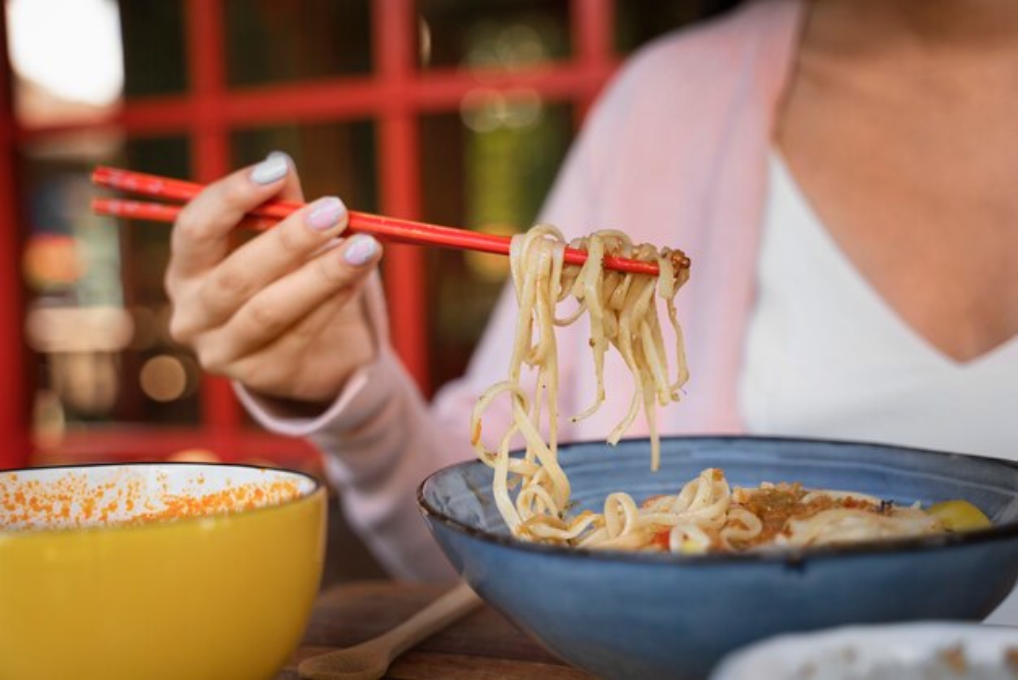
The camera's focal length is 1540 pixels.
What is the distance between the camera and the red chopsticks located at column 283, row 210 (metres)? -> About 0.592 metres from the camera.
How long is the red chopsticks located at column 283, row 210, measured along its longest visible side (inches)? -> 8.8 inches, roughly.
